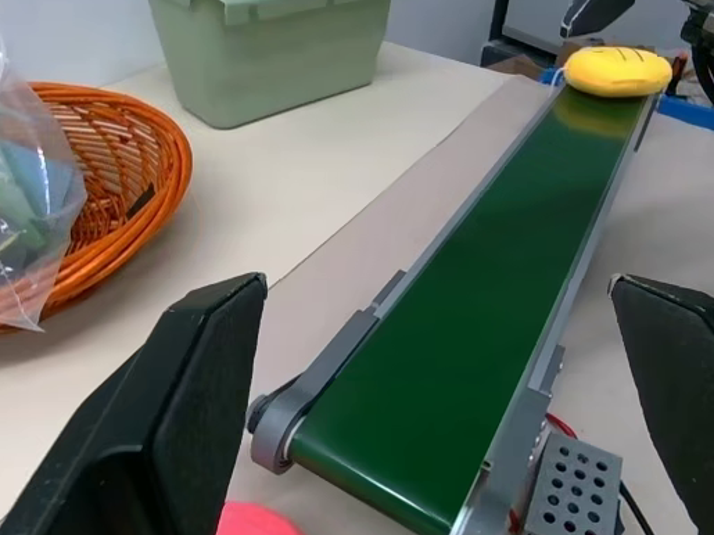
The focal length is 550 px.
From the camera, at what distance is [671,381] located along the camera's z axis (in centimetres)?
8.0

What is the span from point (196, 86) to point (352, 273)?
0.934 feet

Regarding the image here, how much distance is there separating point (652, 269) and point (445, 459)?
28.6cm

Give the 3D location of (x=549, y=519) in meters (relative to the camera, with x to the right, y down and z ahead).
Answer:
(0.089, 0.116, 0.246)

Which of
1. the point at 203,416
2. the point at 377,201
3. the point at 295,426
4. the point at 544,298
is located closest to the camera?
the point at 203,416

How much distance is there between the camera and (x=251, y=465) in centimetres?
28.2

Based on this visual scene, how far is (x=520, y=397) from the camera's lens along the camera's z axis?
0.249 meters

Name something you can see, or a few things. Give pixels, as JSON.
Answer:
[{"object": "toy", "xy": [616, 69]}]

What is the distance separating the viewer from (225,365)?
8.1 cm

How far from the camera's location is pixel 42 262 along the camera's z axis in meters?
0.303

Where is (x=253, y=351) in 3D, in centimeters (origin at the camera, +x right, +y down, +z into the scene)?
(-1.8, 1.5, 9.8)

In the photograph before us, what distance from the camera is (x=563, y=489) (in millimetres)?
251

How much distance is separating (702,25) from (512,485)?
198 mm

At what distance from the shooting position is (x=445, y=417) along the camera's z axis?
240mm

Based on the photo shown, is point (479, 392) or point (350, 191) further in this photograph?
point (350, 191)

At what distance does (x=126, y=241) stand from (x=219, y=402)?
0.286 metres

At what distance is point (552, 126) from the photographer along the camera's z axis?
0.480 m

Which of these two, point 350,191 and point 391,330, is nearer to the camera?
point 391,330
